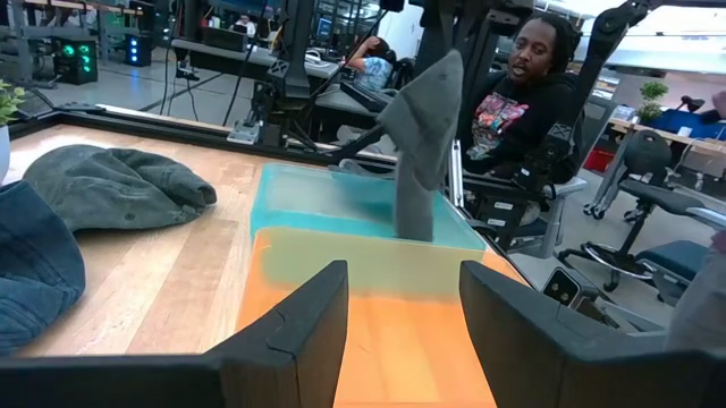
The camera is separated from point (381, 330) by 352 mm.
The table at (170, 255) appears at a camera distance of 382 mm.
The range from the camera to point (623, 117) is 4376 mm.
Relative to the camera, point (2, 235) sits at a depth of 278 mm.
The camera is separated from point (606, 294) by 2491 mm.
